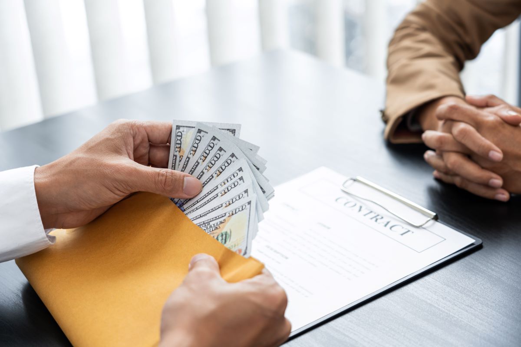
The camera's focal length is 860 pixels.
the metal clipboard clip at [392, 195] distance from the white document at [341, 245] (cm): 11.6
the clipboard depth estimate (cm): 84.7
